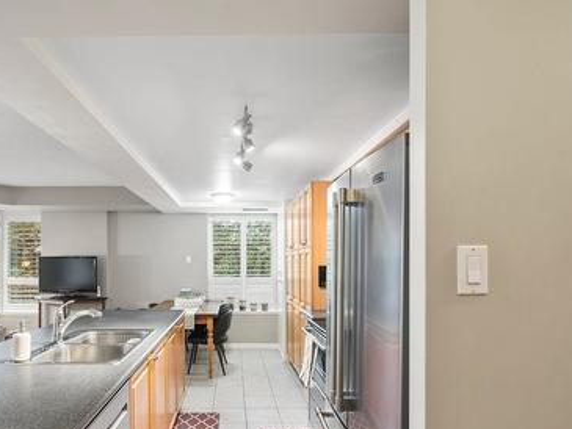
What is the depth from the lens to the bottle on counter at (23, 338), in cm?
181.6
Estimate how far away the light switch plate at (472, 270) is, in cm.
92.5
